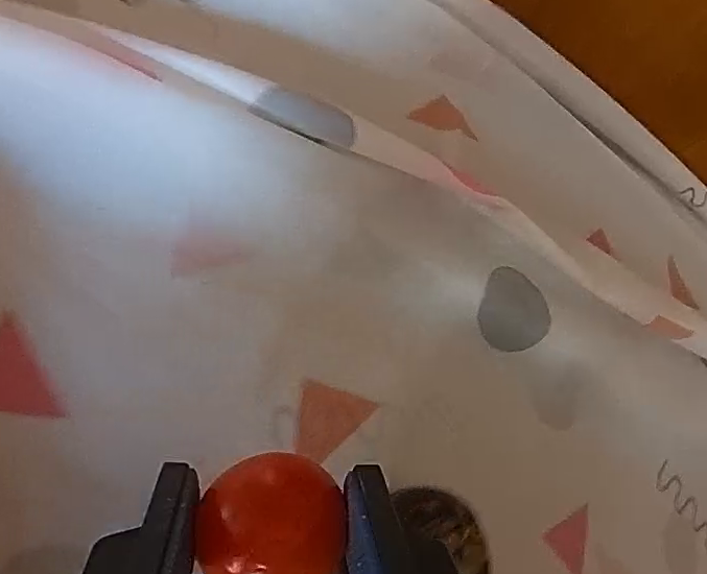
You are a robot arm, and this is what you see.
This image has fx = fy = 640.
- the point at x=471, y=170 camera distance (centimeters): 25
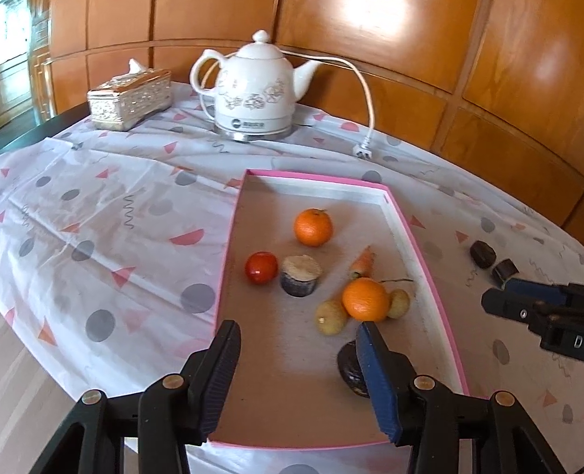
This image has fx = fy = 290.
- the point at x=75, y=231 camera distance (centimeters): 27
